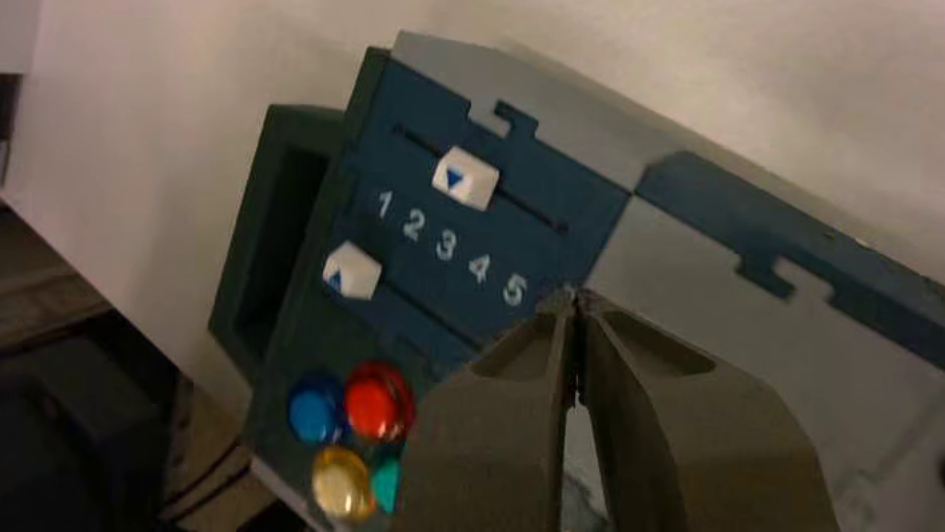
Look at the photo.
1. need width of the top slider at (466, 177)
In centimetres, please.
2.1 centimetres
